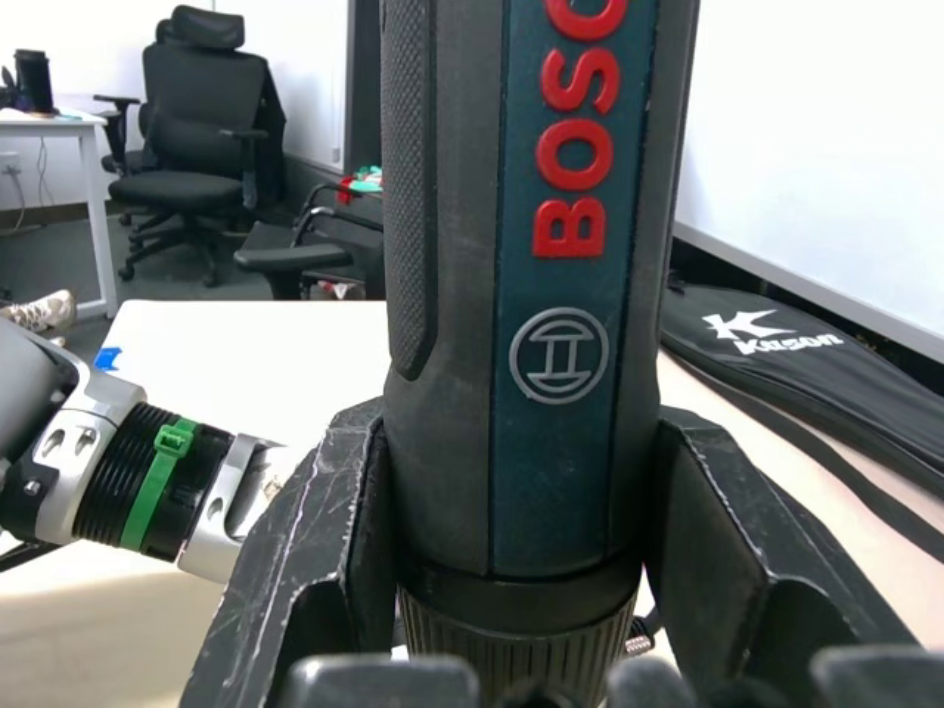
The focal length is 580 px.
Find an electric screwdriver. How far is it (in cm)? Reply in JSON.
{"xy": [536, 114], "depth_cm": 5.9}
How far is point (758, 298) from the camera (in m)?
0.766
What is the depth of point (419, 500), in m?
0.074
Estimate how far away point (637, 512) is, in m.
0.079
